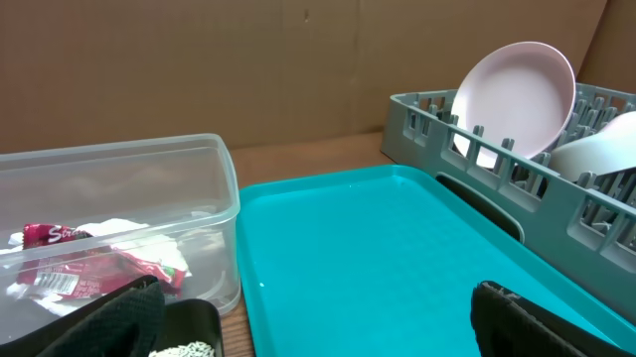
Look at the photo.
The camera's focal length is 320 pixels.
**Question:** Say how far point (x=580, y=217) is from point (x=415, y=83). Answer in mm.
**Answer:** ~442 mm

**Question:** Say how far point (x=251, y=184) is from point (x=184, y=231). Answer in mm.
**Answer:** ~264 mm

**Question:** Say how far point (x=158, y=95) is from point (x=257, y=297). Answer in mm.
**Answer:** ~390 mm

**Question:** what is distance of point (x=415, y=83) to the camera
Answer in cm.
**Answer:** ~68.0 cm

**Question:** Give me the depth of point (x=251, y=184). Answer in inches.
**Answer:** ~19.5 in

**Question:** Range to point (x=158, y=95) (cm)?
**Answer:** ~52.4 cm

